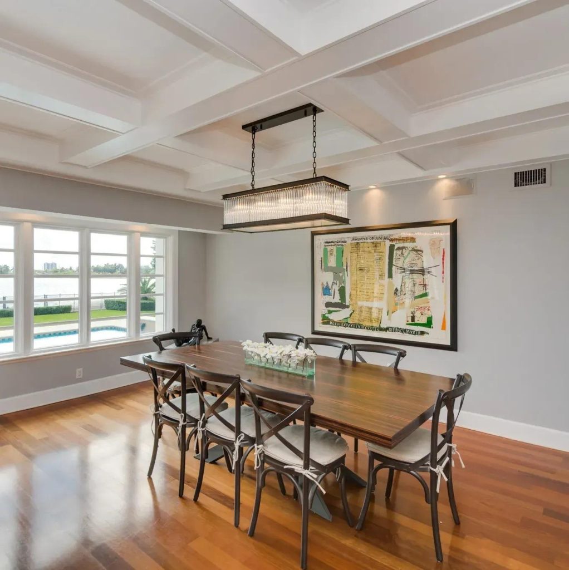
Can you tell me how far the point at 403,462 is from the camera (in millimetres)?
2176

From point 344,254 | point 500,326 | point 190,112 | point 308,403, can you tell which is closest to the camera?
point 308,403

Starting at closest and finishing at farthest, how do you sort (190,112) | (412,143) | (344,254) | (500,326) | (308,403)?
(308,403)
(190,112)
(412,143)
(500,326)
(344,254)

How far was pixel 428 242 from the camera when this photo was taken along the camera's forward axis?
3977 millimetres

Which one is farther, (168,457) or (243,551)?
(168,457)

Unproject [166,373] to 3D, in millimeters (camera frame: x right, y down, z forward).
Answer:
(-848, 633, 2723)

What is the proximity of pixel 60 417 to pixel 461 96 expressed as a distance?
190 inches

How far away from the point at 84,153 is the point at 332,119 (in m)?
2.14

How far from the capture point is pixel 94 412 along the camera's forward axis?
4277mm

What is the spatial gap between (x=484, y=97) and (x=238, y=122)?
181cm

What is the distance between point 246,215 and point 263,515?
2.17m

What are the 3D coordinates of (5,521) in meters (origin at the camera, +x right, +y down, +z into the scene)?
(-1.74, 1.47, 2.36)

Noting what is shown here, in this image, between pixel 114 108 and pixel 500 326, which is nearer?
pixel 114 108

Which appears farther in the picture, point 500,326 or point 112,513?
point 500,326

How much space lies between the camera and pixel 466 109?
2.64 m

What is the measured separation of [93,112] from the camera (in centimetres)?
244

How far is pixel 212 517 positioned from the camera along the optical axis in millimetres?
2412

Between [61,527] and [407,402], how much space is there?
223cm

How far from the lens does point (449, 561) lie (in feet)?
6.68

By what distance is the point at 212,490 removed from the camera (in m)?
2.73

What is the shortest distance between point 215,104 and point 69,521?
8.95 ft

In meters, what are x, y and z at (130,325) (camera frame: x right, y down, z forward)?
(-2.26, 0.59, 5.57)

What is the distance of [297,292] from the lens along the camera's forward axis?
505 centimetres
